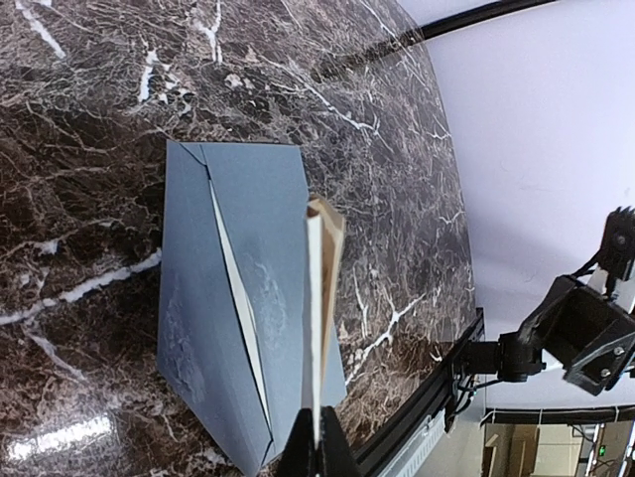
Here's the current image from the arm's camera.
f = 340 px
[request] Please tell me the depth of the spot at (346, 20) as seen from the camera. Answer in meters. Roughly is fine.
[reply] It's 0.38 meters away.
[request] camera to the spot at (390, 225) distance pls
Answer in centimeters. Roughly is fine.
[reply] It's 39 centimeters away.
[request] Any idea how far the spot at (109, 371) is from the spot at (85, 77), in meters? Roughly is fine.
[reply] That's roughly 0.15 meters.
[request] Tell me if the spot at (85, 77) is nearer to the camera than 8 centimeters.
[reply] no
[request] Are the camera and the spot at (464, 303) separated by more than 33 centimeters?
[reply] yes
